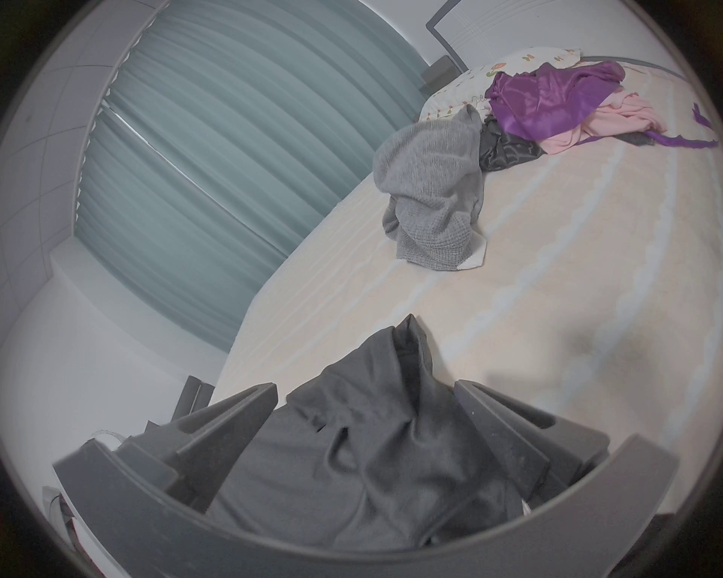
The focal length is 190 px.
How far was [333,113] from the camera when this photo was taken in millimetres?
938

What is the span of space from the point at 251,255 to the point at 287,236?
0.34 meters

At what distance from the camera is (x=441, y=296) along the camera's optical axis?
18.2cm

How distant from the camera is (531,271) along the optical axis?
0.13m

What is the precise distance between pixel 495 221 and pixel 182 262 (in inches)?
82.15

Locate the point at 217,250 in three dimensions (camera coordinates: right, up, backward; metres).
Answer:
(-1.163, 0.313, -1.342)

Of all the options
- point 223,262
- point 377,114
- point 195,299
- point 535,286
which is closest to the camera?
point 535,286

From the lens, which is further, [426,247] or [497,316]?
[426,247]

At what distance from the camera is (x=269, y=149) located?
101.0cm

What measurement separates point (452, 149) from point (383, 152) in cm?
9.5

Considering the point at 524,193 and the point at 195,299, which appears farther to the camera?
the point at 195,299

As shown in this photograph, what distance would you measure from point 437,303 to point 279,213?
1.38 metres

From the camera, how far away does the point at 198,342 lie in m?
1.84

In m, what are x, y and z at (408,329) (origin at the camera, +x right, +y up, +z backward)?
(0.042, -0.035, -0.166)

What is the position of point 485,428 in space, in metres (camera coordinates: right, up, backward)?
(0.051, -0.057, -0.061)

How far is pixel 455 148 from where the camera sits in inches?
8.15

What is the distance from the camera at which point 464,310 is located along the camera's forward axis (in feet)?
0.51

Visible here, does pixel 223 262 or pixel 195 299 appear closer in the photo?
pixel 223 262

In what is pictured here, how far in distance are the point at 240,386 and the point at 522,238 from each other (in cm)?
66.2

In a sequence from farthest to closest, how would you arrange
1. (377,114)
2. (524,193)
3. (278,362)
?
(377,114)
(278,362)
(524,193)

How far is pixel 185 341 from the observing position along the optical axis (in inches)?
67.36

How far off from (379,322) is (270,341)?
36.4cm

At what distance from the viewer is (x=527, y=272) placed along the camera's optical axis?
12.9 centimetres
